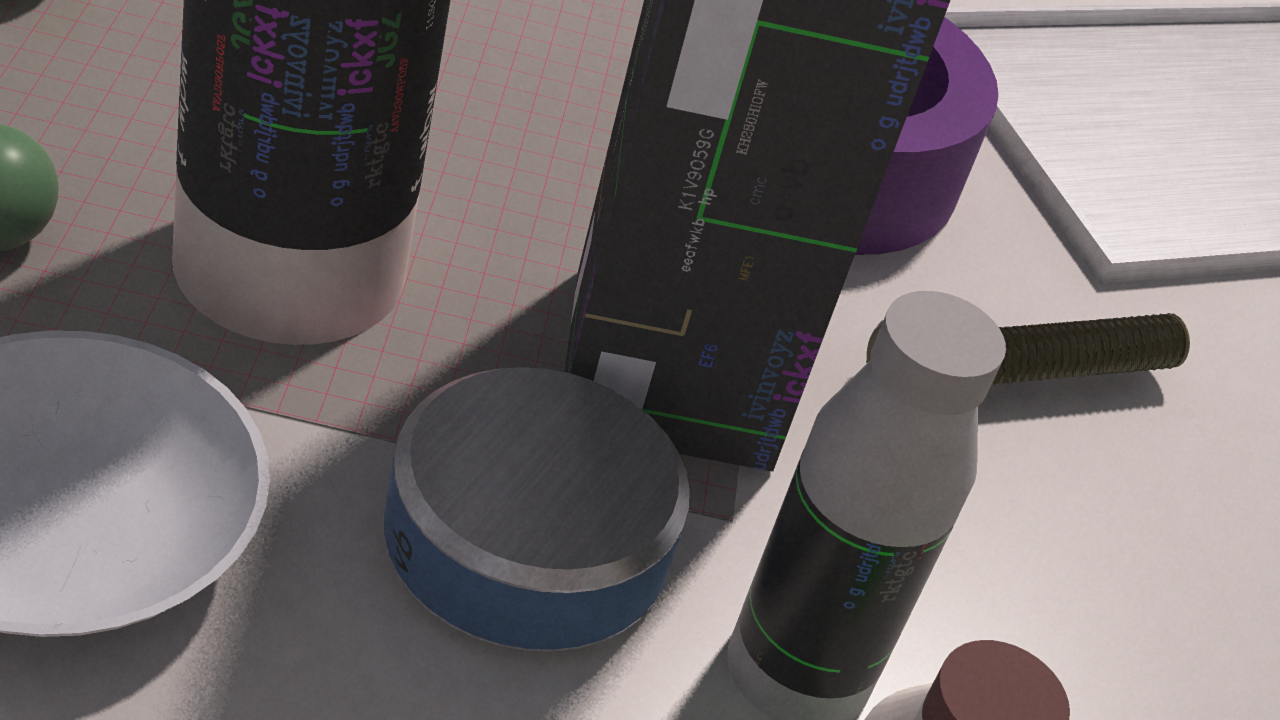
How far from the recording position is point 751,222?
521mm

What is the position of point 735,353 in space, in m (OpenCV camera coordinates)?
(0.029, -0.002, 0.555)

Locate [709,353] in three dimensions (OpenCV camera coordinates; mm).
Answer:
(21, -2, 555)

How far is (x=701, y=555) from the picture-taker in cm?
55.8

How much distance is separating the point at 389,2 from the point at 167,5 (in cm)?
22.8

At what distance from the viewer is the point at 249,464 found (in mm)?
520

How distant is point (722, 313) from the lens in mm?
544

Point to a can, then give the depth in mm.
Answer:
[534, 508], 510 mm

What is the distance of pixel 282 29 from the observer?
505 mm

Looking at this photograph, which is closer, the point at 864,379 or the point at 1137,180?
the point at 864,379

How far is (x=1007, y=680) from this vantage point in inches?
16.26

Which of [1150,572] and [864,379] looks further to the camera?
[1150,572]

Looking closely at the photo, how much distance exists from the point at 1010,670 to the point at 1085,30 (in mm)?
480

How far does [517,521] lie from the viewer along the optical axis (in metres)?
0.505

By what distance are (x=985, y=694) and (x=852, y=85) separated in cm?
16.7

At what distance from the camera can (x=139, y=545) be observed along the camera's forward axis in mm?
513

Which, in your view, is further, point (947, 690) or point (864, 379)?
point (864, 379)

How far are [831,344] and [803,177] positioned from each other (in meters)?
0.141
